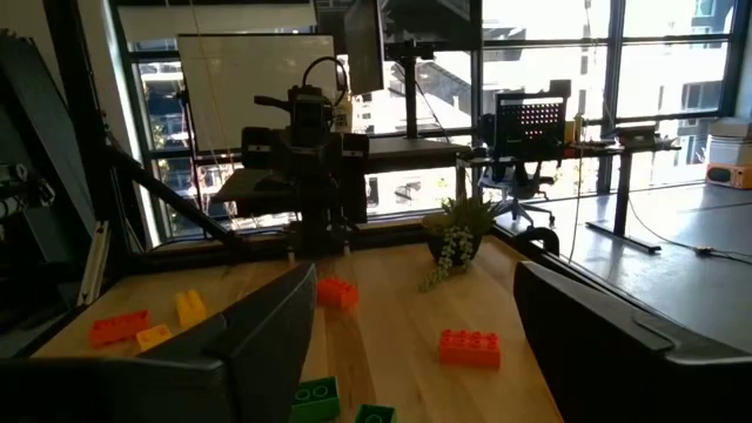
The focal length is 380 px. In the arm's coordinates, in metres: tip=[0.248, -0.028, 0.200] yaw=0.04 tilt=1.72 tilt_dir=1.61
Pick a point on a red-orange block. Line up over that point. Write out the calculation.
Red-orange block: pixel (468, 348)
Going straight down, the gripper lands: below the picture
Gap right in the picture ≈ 0.069 m
Gap up in the picture ≈ 0.259 m
Picture right, in the arm's axes = (cos(yaw), sin(yaw)) = (cos(0.04), sin(0.04)) = (0.999, 0.040)
Picture up, in the arm's axes = (-sin(yaw), cos(yaw)) = (-0.040, 0.999)
Move = gap right × picture right + gap up × picture up = 0.069 × (0.999, 0.040) + 0.259 × (-0.040, 0.999) = (0.059, 0.262) m
Target = tip + move = (0.248, -0.028) + (0.059, 0.262) = (0.307, 0.234) m
Distance to move = √(0.059² + 0.262²) = 0.269 m
Lined up before the move (within 0.02 m)? 0.269 ≥ 0.02, so no
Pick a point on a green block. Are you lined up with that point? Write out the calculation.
Green block: pixel (317, 395)
Going straight down, the gripper lands: below the picture
Gap right in the picture ≈ -0.079 m
Gap up in the picture ≈ 0.198 m
Picture right, in the arm's axes = (cos(yaw), sin(yaw)) = (cos(0.04), sin(0.04)) = (0.999, 0.040)
Picture up, in the arm's axes = (-sin(yaw), cos(yaw)) = (-0.040, 0.999)
Move = gap right × picture right + gap up × picture up = -0.079 × (0.999, 0.040) + 0.198 × (-0.040, 0.999) = (-0.087, 0.195) m
Target = tip + move = (0.248, -0.028) + (-0.087, 0.195) = (0.161, 0.167) m
Distance to move = √((-0.087)² + 0.195²) = 0.214 m
Lined up (within 0.02 m)? 0.214 ≥ 0.02, so no
